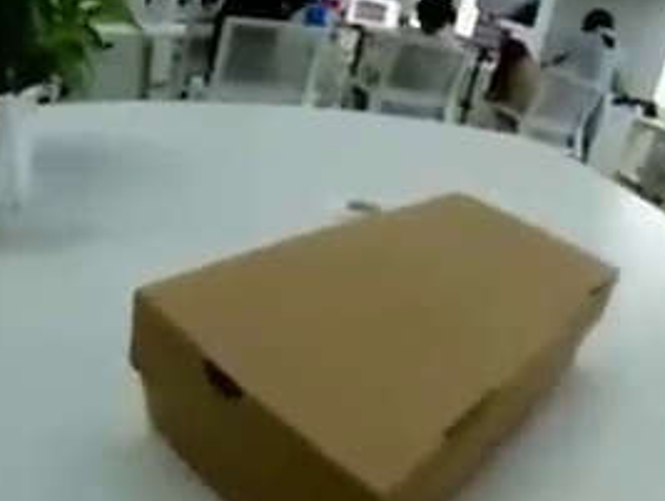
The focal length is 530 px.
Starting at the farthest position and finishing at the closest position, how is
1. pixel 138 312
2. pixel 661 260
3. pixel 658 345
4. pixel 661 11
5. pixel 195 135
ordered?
pixel 661 11
pixel 195 135
pixel 661 260
pixel 658 345
pixel 138 312

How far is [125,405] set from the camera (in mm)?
298

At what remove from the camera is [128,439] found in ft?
0.901

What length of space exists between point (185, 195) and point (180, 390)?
0.397 metres

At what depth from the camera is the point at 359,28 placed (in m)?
3.189

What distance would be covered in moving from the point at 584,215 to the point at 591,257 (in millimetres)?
464

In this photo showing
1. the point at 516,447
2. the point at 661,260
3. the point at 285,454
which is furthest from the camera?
the point at 661,260

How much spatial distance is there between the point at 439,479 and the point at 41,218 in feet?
1.621

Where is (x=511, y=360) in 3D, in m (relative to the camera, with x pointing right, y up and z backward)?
(0.084, -0.051, -0.232)

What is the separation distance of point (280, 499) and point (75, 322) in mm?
242

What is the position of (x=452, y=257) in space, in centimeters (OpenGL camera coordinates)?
(7.5, -0.4, -32.4)

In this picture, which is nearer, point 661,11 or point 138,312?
point 138,312

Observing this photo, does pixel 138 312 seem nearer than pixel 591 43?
Yes

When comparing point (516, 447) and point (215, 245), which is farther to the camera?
point (215, 245)

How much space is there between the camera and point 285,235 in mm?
533

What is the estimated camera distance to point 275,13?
2.563 m

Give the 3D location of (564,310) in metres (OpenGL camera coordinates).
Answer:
(0.135, -0.034, -0.284)

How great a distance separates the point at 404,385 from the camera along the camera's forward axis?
0.208 meters

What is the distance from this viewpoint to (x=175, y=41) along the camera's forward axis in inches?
125.43

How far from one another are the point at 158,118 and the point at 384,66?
189.1 cm

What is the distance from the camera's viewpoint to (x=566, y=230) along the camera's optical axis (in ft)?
2.276

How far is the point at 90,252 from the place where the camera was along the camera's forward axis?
0.457 m

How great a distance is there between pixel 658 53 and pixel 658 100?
572 millimetres
